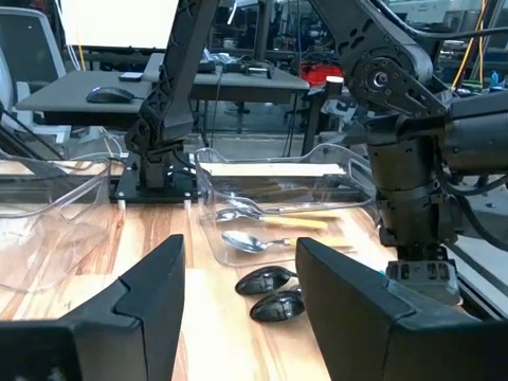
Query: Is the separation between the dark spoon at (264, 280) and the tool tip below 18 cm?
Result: no
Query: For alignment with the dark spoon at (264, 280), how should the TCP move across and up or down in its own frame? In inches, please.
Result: 1.7 to the right, 7.2 down
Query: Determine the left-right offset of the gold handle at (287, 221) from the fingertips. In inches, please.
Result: 3.8 to the right
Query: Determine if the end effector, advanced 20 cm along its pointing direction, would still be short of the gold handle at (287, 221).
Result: yes
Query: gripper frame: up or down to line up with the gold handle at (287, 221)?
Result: down
